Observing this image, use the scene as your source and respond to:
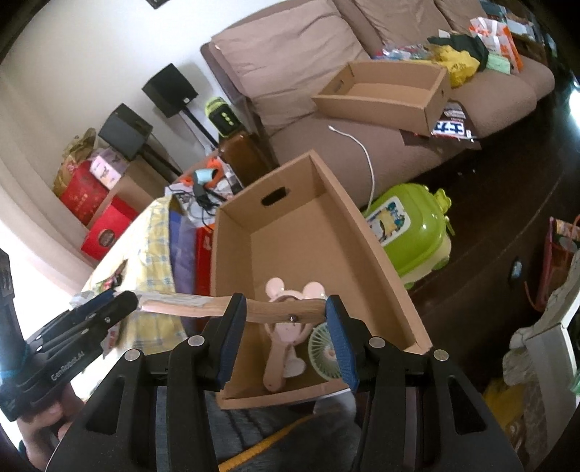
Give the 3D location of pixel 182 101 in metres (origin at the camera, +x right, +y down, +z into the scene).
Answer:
(-0.446, -0.607, 0.761)

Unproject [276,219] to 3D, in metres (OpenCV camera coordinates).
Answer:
(-0.020, -0.049, 0.509)

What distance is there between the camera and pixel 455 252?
60.1 cm

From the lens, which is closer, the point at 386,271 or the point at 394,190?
the point at 386,271

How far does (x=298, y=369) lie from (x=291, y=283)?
6.25 inches

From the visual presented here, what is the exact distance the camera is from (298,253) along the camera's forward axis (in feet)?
1.391

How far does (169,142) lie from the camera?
3.339 feet

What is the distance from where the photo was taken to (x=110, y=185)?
2.394ft

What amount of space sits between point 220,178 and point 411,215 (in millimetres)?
615

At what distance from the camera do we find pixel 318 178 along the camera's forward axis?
0.447 meters

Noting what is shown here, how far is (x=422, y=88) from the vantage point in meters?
0.452

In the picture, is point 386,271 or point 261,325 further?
point 261,325

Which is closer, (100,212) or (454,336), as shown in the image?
(454,336)

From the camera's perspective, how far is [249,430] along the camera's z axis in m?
0.200

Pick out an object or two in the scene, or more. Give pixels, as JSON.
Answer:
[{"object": "pink mouse-eared fan", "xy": [286, 327]}, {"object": "pale green fan", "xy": [326, 345]}]

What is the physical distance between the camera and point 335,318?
3.70 inches

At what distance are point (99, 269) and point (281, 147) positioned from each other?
0.677 metres

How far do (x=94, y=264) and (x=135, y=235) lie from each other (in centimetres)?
62.0
